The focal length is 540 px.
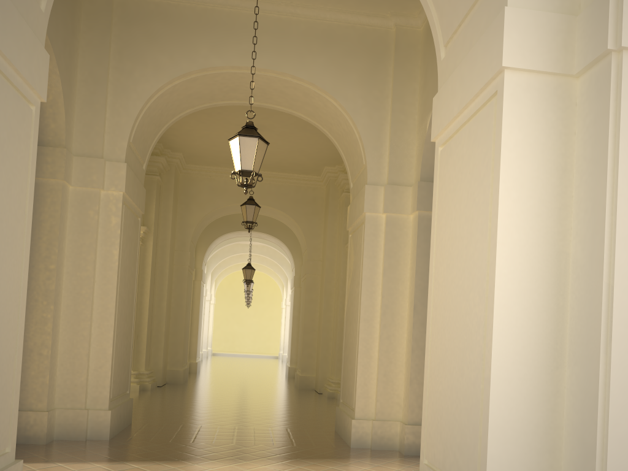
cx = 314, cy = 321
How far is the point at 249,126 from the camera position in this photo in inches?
253

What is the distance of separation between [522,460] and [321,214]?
13800 mm

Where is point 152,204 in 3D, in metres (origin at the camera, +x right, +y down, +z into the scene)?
(-4.34, -3.13, 14.41)

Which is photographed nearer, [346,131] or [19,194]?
[19,194]

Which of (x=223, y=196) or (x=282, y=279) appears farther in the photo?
(x=282, y=279)

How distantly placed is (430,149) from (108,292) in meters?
5.11

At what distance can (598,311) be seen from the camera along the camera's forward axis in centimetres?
345

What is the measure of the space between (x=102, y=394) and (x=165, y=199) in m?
8.84

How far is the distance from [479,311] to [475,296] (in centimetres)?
15

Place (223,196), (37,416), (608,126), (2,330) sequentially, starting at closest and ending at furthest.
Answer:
(608,126)
(2,330)
(37,416)
(223,196)

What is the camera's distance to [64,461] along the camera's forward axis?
634cm

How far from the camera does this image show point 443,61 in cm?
502

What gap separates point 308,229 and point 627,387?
546 inches

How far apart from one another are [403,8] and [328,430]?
269 inches

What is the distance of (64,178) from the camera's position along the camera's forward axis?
7271 millimetres

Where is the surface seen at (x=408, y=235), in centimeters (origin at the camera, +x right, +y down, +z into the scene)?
(144, -131, 819)

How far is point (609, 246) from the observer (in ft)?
11.3

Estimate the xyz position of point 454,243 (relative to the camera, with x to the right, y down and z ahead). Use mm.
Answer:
(1180, -654, 4501)

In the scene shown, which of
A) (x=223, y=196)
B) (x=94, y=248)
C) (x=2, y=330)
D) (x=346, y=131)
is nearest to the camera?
(x=2, y=330)

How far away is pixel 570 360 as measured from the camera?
12.2 ft

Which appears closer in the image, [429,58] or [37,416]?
[37,416]

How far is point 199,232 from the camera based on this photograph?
678 inches

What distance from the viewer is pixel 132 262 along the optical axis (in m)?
8.71
